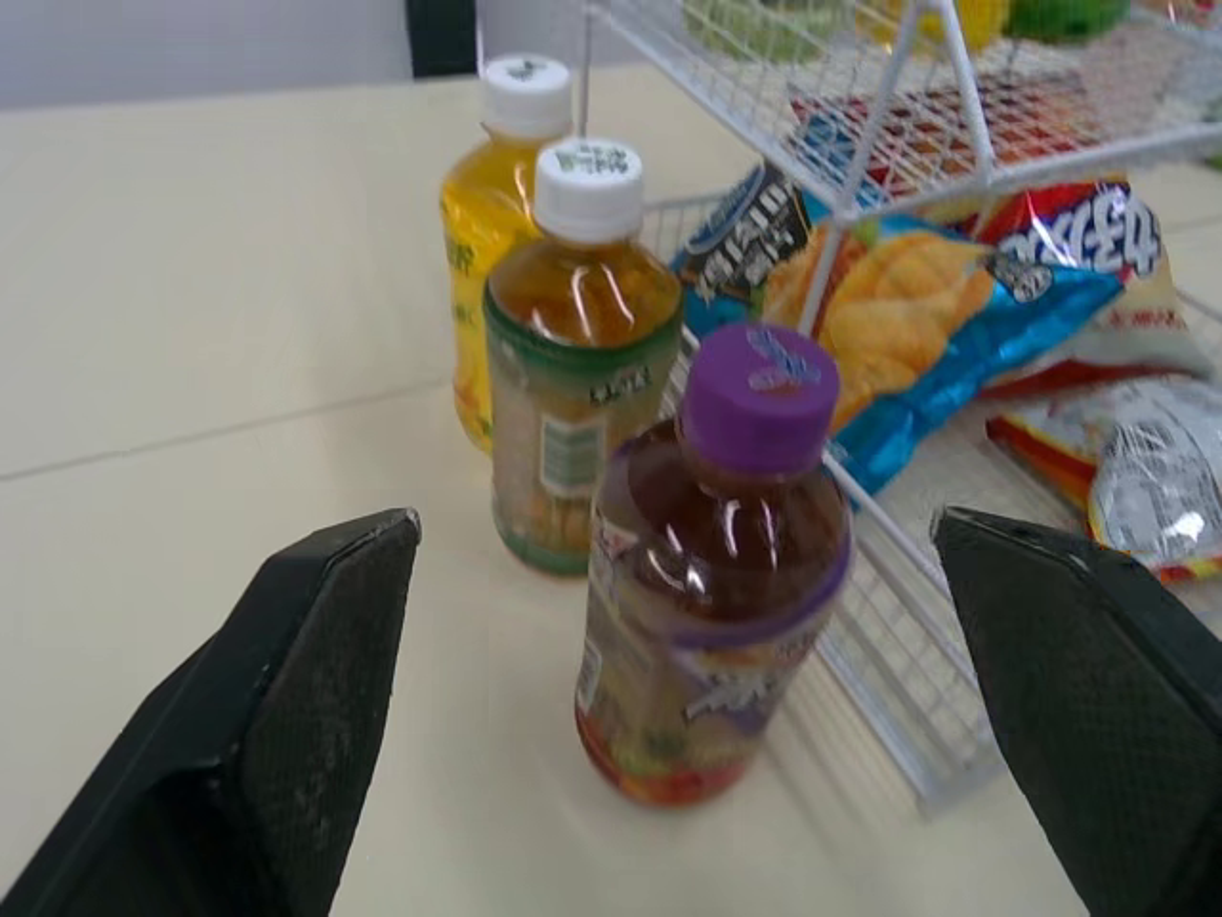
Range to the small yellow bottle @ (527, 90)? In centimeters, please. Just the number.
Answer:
23.9
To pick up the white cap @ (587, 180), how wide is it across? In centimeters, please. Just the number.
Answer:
2.9
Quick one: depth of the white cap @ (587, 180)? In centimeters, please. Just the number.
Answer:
19.9
